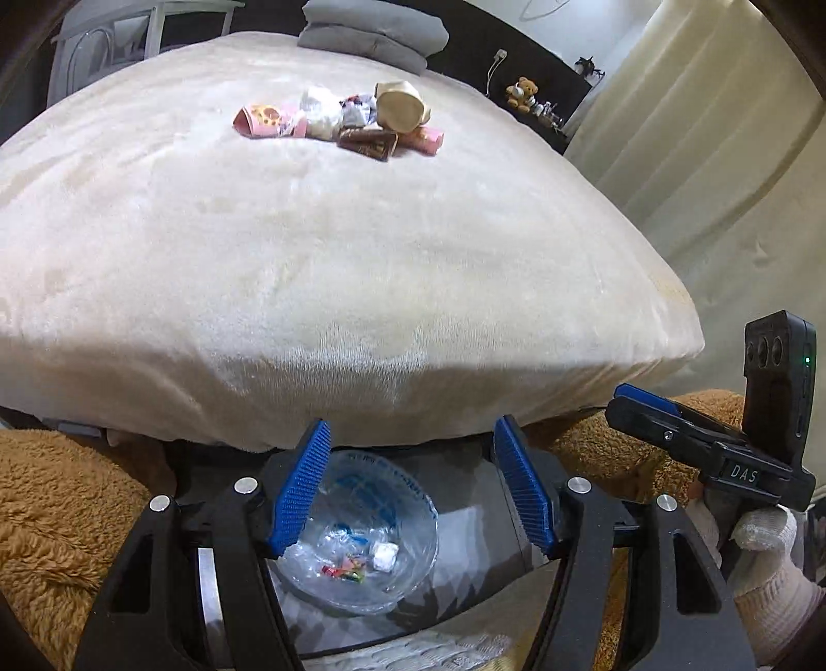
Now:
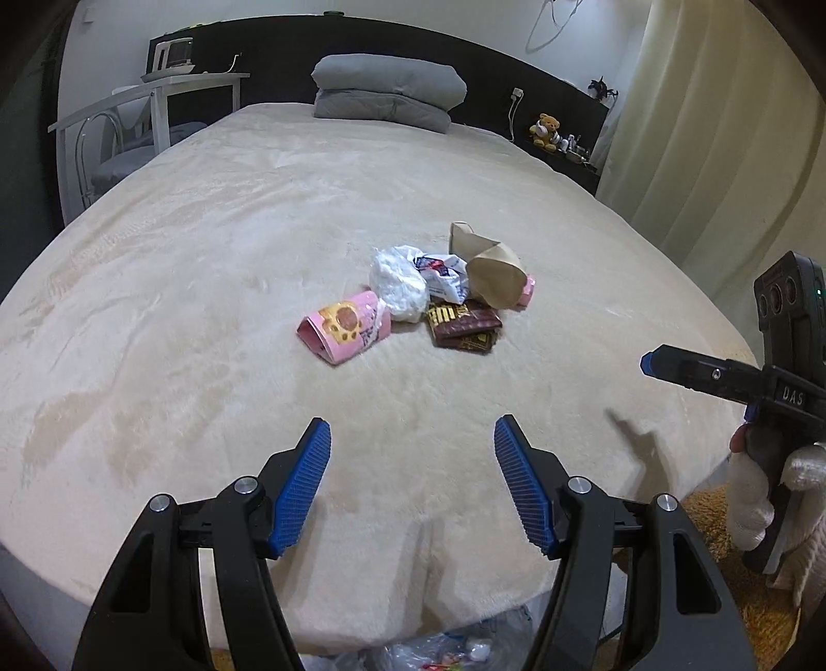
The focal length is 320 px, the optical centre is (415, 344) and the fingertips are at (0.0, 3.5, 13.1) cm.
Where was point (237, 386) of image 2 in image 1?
[177, 141]
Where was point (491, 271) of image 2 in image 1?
[396, 102]
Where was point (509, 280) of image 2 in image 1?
[410, 109]
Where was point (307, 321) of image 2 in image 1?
[242, 110]
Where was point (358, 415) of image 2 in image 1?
[257, 160]
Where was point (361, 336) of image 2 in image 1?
[279, 126]
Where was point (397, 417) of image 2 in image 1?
[289, 168]
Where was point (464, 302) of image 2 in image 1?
[370, 124]
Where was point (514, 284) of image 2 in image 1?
[414, 113]
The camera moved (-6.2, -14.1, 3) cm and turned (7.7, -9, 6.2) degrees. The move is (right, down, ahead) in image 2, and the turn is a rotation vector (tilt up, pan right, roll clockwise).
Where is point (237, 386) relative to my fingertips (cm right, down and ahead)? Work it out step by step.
Same point in image 1: (177, 141)
Lens distortion: too large to triangulate
Depth ≈ 17.5 cm
Right of the camera ≈ -11.0 cm
Down from the camera ≈ 2.6 cm
Offset = (right, down, depth) - fingertips = (-11.0, 2.6, 17.5) - (0.0, 3.5, 13.1) = (-11.0, -0.9, 4.4) cm
Between the fingers? no
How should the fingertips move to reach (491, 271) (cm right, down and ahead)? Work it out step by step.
Same point in image 1: (396, 102)
Lens distortion: too large to triangulate
Depth ≈ 24.3 cm
Right of the camera ≈ 6.0 cm
Down from the camera ≈ -5.8 cm
Offset = (right, down, depth) - fingertips = (6.0, -5.8, 24.3) - (0.0, 3.5, 13.1) = (6.0, -9.3, 11.2) cm
Between the fingers? no
